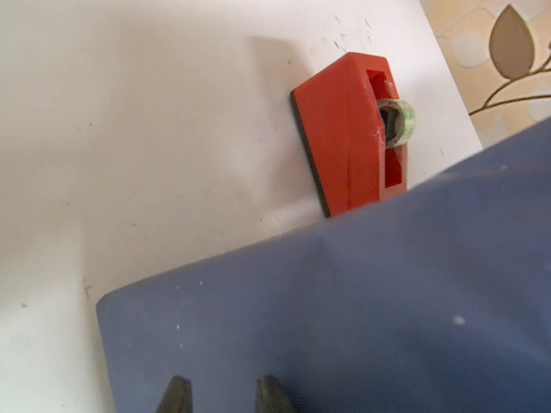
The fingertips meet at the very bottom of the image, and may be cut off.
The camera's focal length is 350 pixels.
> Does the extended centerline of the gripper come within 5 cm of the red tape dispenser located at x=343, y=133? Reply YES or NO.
NO
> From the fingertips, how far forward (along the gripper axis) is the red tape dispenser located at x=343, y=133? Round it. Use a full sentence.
The approach depth from the fingertips to the red tape dispenser located at x=343, y=133 is about 21 cm.
